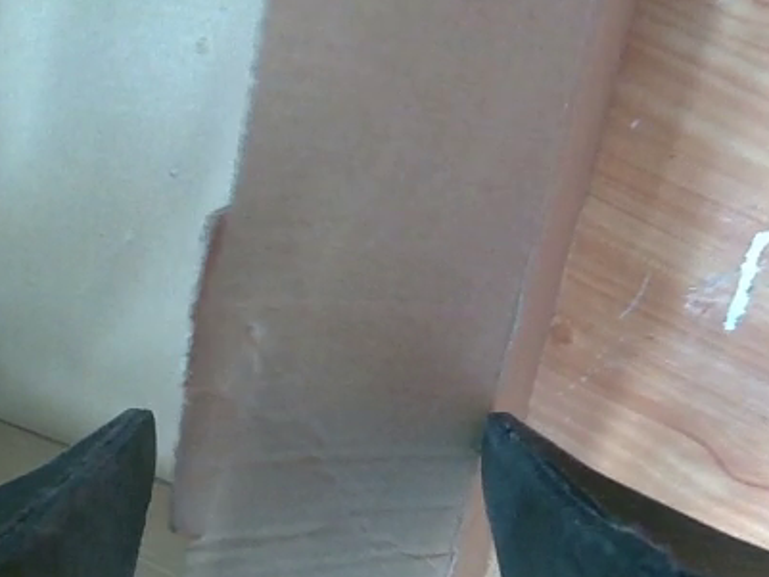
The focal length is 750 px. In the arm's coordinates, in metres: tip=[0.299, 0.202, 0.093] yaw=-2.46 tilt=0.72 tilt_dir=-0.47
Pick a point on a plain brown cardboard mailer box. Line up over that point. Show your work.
Plain brown cardboard mailer box: at (296, 104)
Spot straight below the gripper: (290, 427)
Error right in the image ≈ 0.007 m
Error up in the image ≈ 0.061 m
Image right, in the arm's axes = (cos(yaw), sin(yaw)) = (cos(-2.46), sin(-2.46)) = (-0.777, -0.630)
Image up, in the arm's axes = (-sin(yaw), cos(yaw)) = (0.630, -0.777)
Move = error right * image right + error up * image up = 0.007 * (-0.777, -0.630) + 0.061 * (0.630, -0.777) = (0.033, -0.052) m
Goal = tip + move = (0.299, 0.202) + (0.033, -0.052) = (0.332, 0.150) m
Distance to move = sqrt(0.033^2 + (-0.052)^2) = 0.062 m
Lined up before moving (within 0.02 m)? 0.062 >= 0.02, so no
